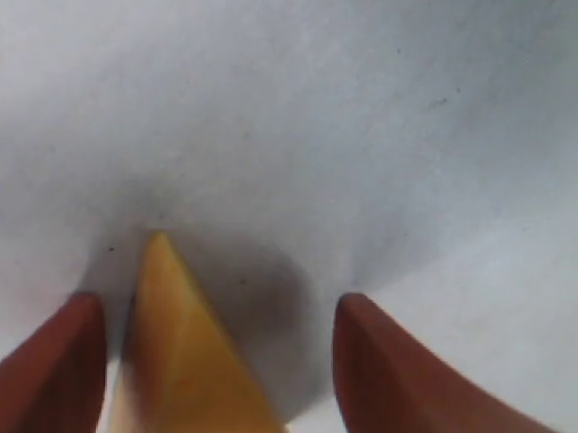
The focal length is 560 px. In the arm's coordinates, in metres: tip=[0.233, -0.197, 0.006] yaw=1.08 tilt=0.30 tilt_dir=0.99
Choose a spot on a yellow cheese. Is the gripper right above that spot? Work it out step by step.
Yellow cheese: at (194, 425)
Where the gripper would land: (218, 339)
Error right in the picture: about -0.012 m
Error up in the picture: about 0.003 m
Picture right, in the arm's axes = (cos(yaw), sin(yaw)) = (cos(1.08), sin(1.08)) = (0.471, 0.882)
Picture up, in the arm's axes = (-sin(yaw), cos(yaw)) = (-0.882, 0.471)
Move = error right * picture right + error up * picture up = -0.012 * (0.471, 0.882) + 0.003 * (-0.882, 0.471) = (-0.008, -0.009) m
New position = tip + move = (0.233, -0.197) + (-0.008, -0.009) = (0.225, -0.206) m
Length of the move = sqrt((-0.008)^2 + (-0.009)^2) = 0.012 m
Lined up (within 0.02 m)? 0.012 < 0.02, so yes
